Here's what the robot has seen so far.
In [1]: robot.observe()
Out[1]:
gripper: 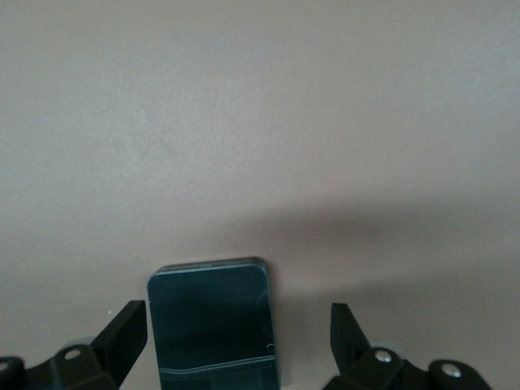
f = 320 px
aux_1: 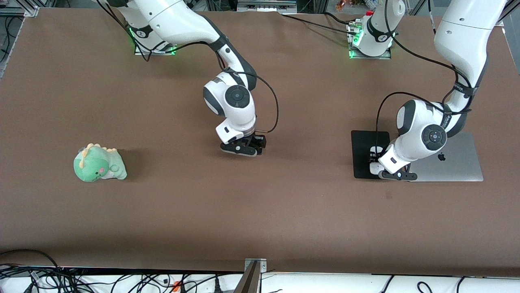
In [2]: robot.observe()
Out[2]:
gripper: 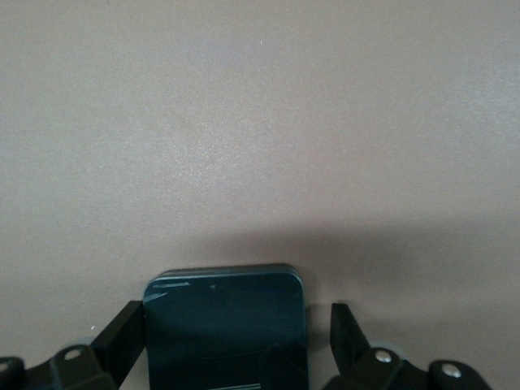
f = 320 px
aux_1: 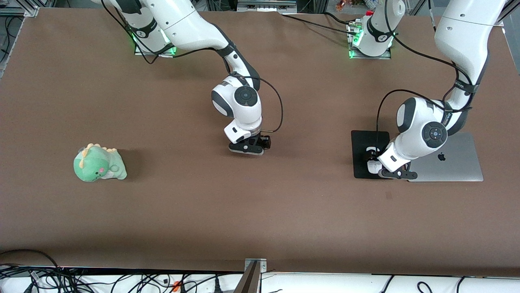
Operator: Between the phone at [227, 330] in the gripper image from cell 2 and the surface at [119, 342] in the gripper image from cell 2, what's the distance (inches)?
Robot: 1.7
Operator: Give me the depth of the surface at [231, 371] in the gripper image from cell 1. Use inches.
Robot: 7.3
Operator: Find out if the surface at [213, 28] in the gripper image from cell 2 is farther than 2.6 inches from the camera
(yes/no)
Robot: Yes
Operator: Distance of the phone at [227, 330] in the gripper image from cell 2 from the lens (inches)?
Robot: 5.5
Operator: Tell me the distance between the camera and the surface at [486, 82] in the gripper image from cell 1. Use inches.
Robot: 7.3
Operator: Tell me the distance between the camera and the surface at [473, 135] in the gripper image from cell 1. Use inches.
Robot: 7.4
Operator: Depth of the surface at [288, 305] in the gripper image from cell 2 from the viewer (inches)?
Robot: 5.4
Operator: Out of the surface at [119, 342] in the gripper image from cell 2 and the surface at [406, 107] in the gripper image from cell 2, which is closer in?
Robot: surface at [119, 342] in the gripper image from cell 2
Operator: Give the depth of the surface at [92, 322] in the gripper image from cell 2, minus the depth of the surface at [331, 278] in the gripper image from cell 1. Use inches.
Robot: -1.5
